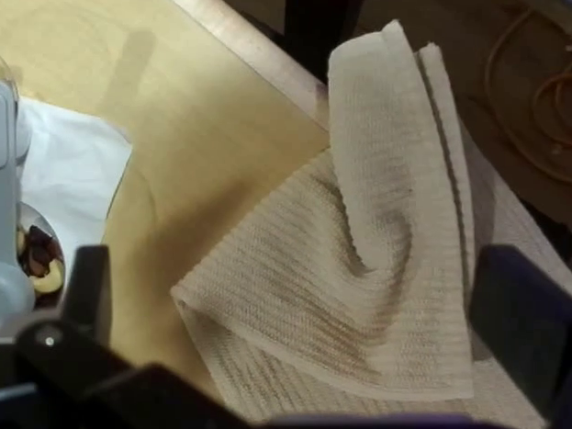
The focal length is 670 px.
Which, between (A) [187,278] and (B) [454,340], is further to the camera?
(A) [187,278]

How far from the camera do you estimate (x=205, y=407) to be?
0.090 m

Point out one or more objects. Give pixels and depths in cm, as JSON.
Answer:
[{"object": "beige towel", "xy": [359, 280], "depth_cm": 39.7}]

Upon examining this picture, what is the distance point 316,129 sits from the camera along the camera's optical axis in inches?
17.21

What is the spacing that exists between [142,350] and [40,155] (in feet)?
0.472

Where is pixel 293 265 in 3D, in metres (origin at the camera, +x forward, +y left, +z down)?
(0.406, -0.003, 0.030)

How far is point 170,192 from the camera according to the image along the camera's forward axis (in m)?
0.430

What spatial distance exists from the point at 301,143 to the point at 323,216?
5.6 centimetres

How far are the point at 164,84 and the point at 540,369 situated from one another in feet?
1.122

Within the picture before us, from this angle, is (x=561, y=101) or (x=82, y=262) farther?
(x=561, y=101)

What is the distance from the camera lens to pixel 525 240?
1.397 feet

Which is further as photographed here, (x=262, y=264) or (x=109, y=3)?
(x=109, y=3)

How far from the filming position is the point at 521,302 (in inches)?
5.91

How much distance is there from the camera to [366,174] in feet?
1.310

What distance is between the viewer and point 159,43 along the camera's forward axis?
17.41 inches

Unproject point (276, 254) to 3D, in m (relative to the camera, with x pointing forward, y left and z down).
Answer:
(0.406, 0.006, 0.024)

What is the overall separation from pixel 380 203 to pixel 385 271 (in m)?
0.039

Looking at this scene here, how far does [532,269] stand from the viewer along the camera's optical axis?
155 mm
